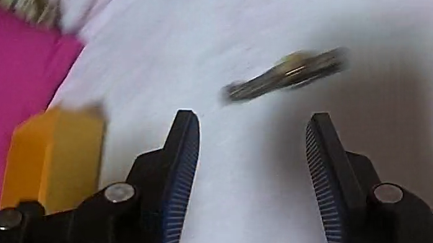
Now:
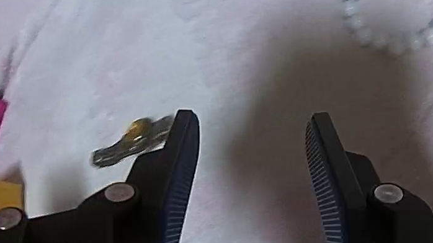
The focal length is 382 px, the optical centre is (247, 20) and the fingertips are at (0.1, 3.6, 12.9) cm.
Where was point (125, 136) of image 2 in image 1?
[272, 70]
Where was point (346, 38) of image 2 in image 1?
out of view
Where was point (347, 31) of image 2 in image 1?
out of view
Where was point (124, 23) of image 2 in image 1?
out of view
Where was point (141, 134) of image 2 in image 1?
[294, 68]
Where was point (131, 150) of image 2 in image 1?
[281, 83]
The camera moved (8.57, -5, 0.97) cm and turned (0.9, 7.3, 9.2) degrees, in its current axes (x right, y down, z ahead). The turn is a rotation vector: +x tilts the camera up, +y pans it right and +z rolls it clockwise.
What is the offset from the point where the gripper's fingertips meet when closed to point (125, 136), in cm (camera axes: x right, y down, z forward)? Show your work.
Match in image 1: (272, 70)
Lens distortion: too large to triangulate
Depth: about 27.9 cm
Right of the camera: about -9.6 cm
Down from the camera: about 9.1 cm
Offset = (right, down, depth) - fingertips = (-9.6, 9.1, 27.9) - (0.1, 3.6, 12.9) = (-9.7, 5.5, 15.0) cm
Between the fingers? no
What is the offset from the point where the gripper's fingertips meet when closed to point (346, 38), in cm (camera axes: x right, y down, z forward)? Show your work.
Match in image 1: out of view, so can't triangulate
Depth: about 20.2 cm
Right of the camera = (x - centre x) * depth / focal length = (346 - 247) * 20.2 / 382 = 5.2 cm
Down from the camera = (y - centre y) * depth / focal length = (38 - 20) * 20.2 / 382 = 1.0 cm
Offset = (right, down, depth) - fingertips = (5.2, 1.0, 20.2) - (0.1, 3.6, 12.9) = (5.1, -2.6, 7.3) cm
Between the fingers? no
